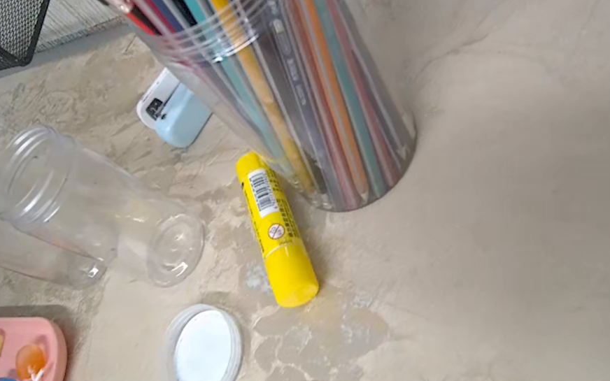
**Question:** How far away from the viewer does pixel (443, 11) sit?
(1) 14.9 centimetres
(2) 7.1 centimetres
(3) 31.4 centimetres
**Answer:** (3)

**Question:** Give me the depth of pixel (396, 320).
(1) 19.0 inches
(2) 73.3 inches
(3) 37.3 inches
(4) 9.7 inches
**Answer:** (4)

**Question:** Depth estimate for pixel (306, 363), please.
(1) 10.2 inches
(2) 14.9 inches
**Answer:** (1)

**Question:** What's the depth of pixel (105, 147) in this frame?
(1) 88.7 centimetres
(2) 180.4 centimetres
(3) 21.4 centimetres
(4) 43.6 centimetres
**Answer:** (4)

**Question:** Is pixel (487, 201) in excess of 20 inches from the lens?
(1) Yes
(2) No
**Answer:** (2)

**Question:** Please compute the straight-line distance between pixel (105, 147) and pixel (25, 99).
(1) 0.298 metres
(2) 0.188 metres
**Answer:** (2)

